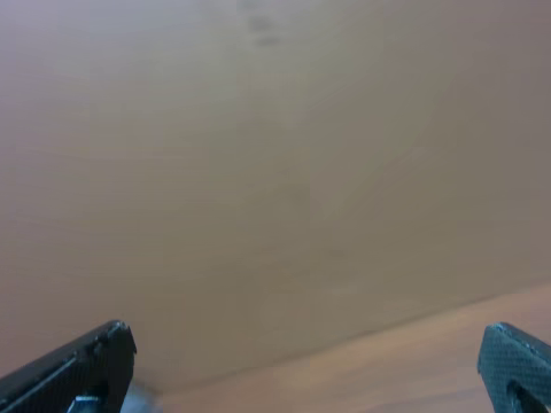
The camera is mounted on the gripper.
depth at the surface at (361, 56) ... 18.4 inches
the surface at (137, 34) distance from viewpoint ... 19.4 inches
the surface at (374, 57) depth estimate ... 18.3 inches
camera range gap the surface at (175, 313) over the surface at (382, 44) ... 8.8 inches
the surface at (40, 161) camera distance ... 23.2 inches
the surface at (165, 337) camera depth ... 27.8 inches
